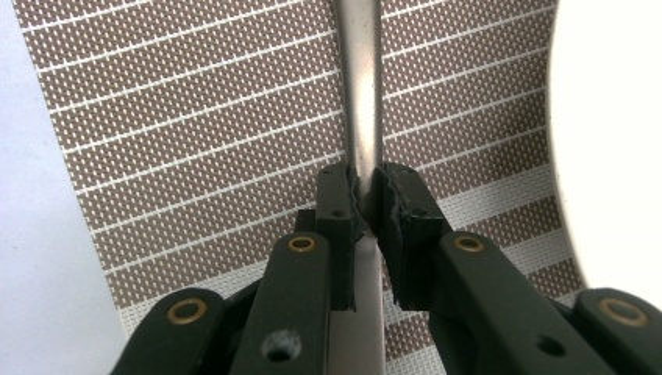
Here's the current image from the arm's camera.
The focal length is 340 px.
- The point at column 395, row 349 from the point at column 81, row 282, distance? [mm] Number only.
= 98
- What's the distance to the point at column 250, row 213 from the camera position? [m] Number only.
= 0.108
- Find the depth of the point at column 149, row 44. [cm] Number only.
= 10.6
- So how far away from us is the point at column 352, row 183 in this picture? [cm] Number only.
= 9.2
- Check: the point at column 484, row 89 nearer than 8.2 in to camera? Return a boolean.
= True
